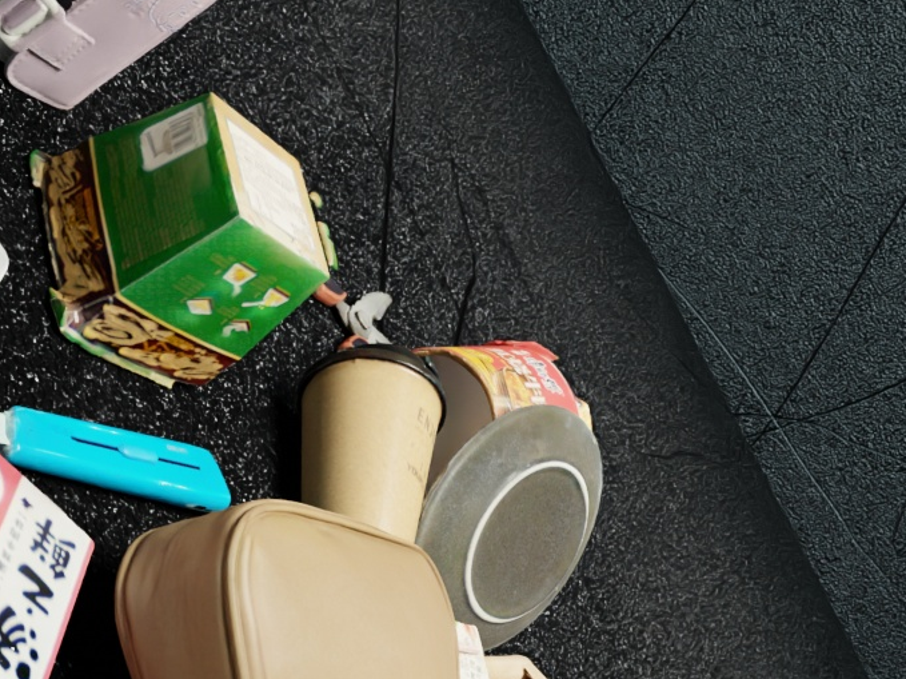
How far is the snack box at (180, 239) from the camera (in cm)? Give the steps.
Edges: (54, 291), (316, 200)
Actual span ≈ 14.1 cm
Apparent span = √((316 - 54)² + (291 - 200)²) = 277 px
Focal length ≈ 1220 px
Depth = focal length · actual span / apparent span = 1220 · 14.1 / 277 = 62.1 cm
